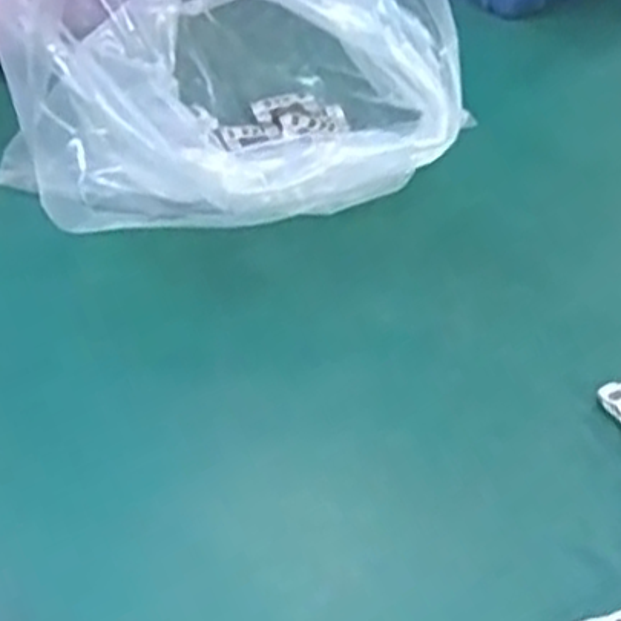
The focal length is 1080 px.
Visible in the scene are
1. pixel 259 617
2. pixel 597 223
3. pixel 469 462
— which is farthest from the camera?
pixel 597 223

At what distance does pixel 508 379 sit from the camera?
39.3 cm

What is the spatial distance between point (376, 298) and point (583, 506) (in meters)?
0.114

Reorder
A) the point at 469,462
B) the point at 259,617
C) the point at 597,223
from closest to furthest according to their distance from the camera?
the point at 259,617 < the point at 469,462 < the point at 597,223

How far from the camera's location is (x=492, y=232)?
1.476 feet

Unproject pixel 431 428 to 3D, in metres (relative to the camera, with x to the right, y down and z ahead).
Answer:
(0.042, 0.041, 0.375)

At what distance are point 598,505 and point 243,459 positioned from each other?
0.116 metres

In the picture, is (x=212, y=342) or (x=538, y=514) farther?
(x=212, y=342)

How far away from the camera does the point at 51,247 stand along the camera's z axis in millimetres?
423

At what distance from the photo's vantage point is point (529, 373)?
0.395 m

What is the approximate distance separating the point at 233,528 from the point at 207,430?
0.040 m

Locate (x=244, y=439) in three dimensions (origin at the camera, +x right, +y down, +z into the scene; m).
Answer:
(-0.022, 0.043, 0.368)

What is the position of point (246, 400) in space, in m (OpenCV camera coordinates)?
(-0.022, 0.031, 0.378)

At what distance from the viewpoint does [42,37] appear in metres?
0.403

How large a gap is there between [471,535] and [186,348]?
0.400 feet

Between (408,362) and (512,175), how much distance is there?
0.126 m

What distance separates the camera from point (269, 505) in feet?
1.148

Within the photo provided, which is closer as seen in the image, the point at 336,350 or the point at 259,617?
the point at 259,617

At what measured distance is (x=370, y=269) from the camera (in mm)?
431

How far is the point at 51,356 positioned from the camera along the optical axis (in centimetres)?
39.4

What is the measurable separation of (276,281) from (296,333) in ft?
0.096

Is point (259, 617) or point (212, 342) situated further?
point (212, 342)

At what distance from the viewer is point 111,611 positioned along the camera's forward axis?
326mm
